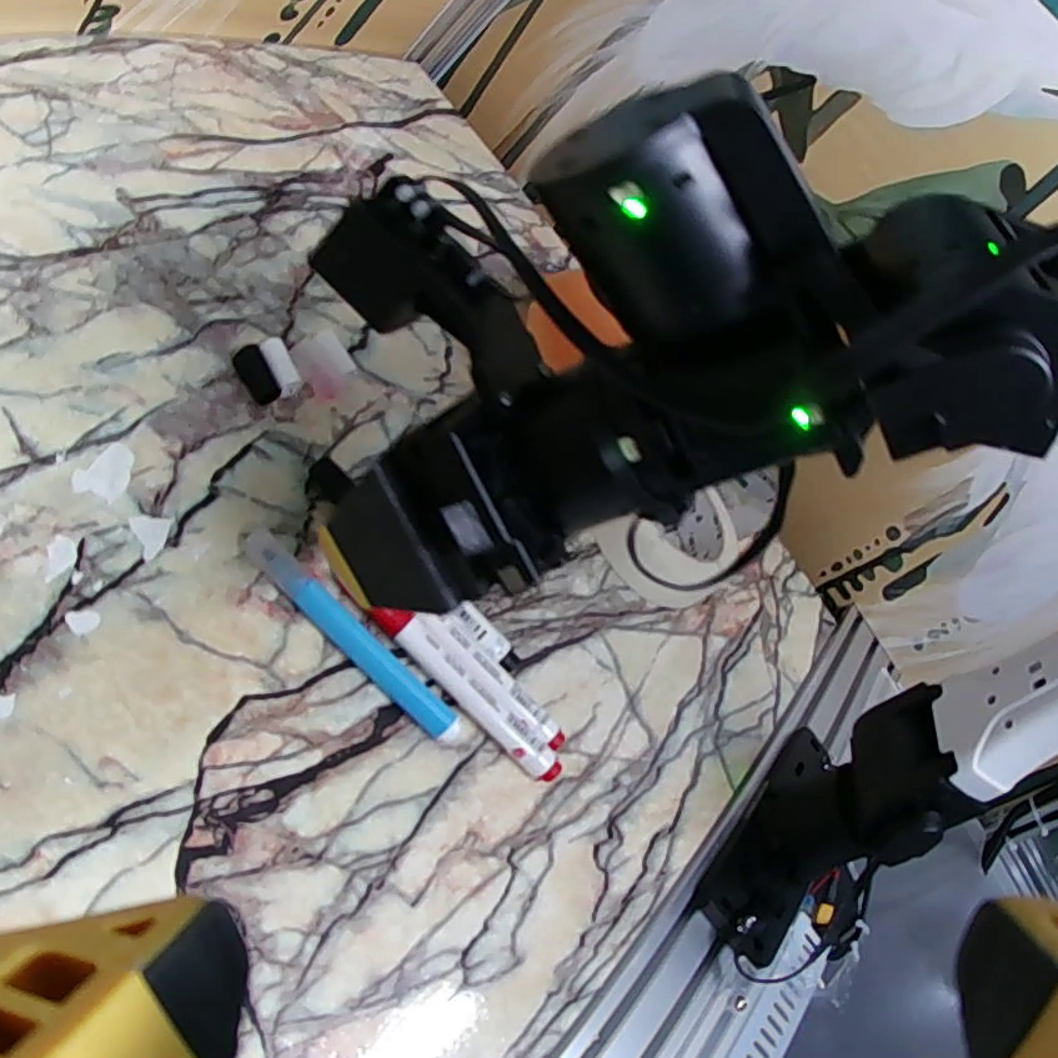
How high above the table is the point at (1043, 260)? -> Relative to the table, the height of the point at (1043, 260) is 322 millimeters.
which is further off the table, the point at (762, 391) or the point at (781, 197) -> The one that's higher is the point at (781, 197).
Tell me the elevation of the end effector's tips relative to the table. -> The fingertips are 238 millimeters off the table.
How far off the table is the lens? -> The lens's height over the table is 316 millimeters.
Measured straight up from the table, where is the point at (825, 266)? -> Measured up from the table, the point at (825, 266) is at 270 millimeters.
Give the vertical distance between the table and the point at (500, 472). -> Relative to the table, the height of the point at (500, 472) is 149 millimeters.
